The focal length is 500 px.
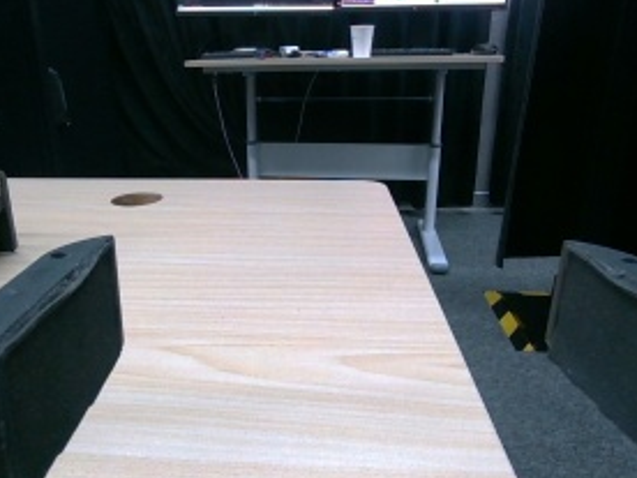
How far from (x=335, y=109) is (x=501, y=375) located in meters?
1.344

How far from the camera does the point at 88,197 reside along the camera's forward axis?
49.8 cm

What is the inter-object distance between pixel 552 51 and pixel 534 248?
1.610 ft

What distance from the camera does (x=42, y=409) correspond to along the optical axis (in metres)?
0.066

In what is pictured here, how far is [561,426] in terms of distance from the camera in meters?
1.093

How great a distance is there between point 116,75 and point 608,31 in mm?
1911

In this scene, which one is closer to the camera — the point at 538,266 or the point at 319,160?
the point at 538,266

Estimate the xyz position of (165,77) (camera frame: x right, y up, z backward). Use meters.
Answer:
(-0.700, 0.736, -2.224)

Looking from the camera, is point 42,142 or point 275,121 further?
point 275,121

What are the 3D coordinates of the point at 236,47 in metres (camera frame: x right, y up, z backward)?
(-0.365, 0.850, -2.181)

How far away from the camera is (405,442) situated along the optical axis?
0.625ft

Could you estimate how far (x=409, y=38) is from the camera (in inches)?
82.32

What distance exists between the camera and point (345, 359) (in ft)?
0.783

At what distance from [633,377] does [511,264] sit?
75.95 inches

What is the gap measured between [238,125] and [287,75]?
0.334 m

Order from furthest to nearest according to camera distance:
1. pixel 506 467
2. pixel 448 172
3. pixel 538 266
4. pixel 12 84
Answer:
pixel 448 172 > pixel 538 266 > pixel 12 84 > pixel 506 467

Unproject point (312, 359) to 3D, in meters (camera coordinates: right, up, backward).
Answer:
(-0.003, -0.056, -0.238)

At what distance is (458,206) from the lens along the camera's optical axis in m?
2.478

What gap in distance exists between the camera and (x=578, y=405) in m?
1.155

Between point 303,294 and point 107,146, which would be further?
point 107,146

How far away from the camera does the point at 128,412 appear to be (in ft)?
0.658

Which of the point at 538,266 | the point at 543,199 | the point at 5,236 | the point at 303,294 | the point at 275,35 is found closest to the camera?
the point at 303,294

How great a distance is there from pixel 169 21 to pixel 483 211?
1.710 metres
